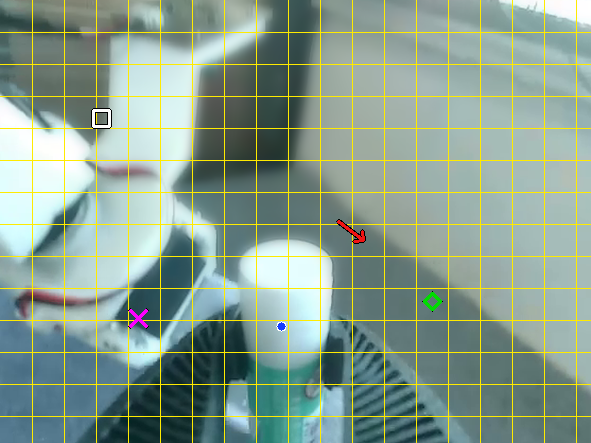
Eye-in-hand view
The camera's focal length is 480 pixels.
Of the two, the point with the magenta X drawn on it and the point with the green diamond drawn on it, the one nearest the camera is the point with the magenta X drawn on it.
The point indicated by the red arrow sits 64.2 cm from the camera.
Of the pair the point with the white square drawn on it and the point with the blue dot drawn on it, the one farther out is the point with the white square drawn on it.
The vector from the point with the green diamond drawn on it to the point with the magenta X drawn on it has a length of 45.7 cm.
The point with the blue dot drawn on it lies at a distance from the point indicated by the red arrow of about 54.3 cm.
